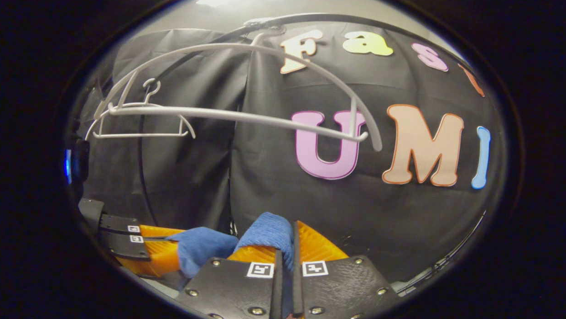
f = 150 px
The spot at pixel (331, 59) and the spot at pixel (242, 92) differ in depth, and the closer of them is the spot at pixel (331, 59).
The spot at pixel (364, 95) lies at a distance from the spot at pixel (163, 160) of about eighty-three centimetres.
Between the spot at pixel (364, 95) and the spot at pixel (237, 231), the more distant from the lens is the spot at pixel (237, 231).
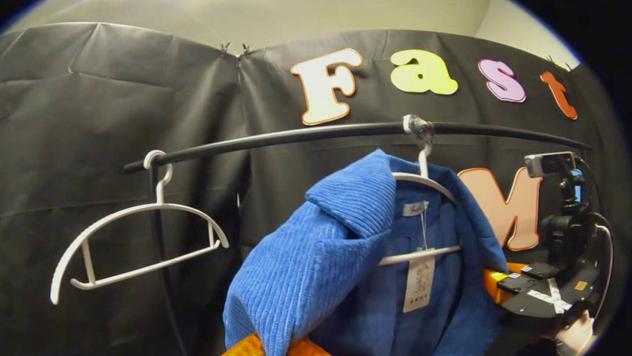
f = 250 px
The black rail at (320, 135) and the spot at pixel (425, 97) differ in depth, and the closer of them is the black rail at (320, 135).
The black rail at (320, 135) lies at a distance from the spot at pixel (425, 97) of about sixty-one centimetres.
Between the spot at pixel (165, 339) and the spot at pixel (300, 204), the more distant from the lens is the spot at pixel (300, 204).
